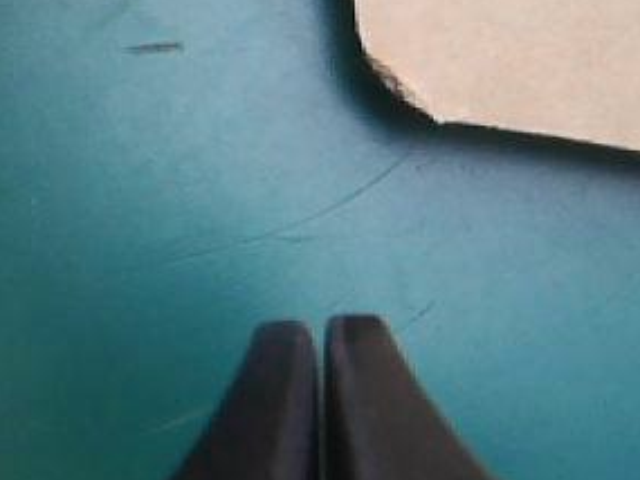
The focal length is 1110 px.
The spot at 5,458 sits 18 centimeters from the camera.
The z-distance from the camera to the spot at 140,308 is 18 centimeters.
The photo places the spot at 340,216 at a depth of 19 centimeters.
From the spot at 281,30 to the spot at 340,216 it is 3 centimeters.
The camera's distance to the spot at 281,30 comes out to 19 centimeters.
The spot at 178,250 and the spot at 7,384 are 3 centimeters apart.
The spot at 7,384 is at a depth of 18 centimeters.
